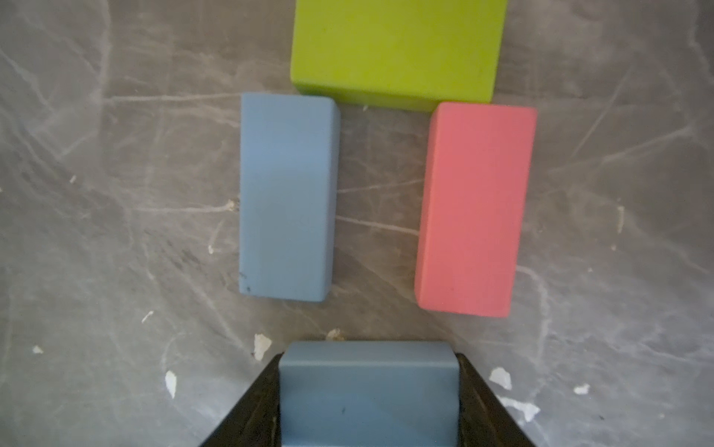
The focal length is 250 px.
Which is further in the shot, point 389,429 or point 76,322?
point 76,322

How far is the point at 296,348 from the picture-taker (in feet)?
0.288

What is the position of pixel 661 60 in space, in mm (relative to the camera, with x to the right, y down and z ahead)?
(94, -49, 80)

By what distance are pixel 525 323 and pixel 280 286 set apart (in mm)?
88

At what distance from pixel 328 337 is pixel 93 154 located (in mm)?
106

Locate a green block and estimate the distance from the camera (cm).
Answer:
(398, 51), 7.1 cm

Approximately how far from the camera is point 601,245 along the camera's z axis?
0.087m

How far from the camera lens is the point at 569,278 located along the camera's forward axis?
89mm

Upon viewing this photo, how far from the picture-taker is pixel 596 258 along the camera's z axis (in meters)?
0.088

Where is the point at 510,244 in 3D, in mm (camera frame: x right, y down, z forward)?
(44, 6, 76)

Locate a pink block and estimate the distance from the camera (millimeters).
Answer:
(477,209), 75 millimeters

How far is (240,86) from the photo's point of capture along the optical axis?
0.086m

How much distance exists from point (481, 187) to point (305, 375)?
76 mm

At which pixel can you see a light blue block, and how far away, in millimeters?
(367, 394), 78 millimeters

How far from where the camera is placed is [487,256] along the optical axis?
77mm

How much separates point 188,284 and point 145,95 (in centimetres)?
6.4

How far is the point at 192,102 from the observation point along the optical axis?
88mm

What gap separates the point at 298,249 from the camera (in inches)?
3.13
